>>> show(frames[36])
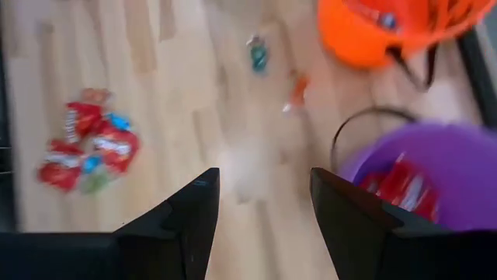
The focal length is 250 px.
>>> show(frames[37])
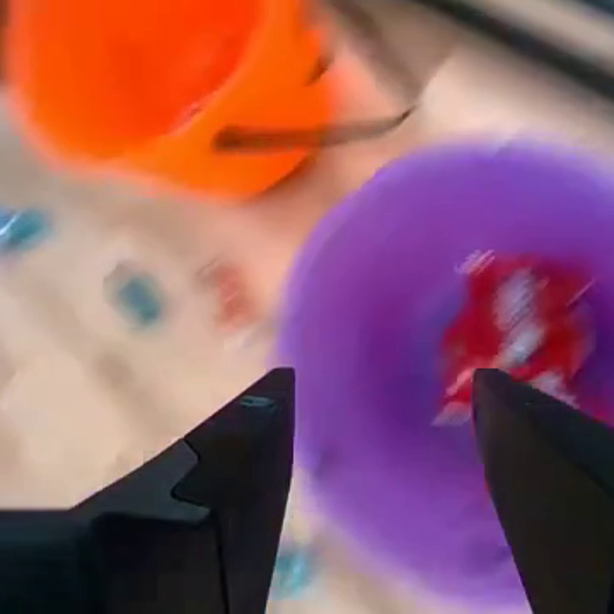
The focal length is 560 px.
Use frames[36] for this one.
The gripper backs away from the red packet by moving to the right.
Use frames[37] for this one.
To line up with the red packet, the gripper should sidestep right.
